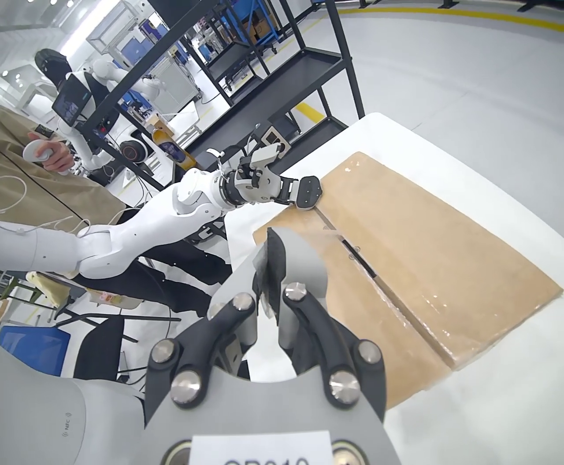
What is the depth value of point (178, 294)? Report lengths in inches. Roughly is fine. 39 inches.
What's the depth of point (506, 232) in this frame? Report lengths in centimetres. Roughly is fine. 33 centimetres.
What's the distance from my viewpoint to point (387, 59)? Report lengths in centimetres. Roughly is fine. 182 centimetres.
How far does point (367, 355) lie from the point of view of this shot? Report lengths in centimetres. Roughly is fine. 7 centimetres.
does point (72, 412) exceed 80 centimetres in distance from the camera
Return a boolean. False
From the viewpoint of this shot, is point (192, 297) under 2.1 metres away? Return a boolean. True
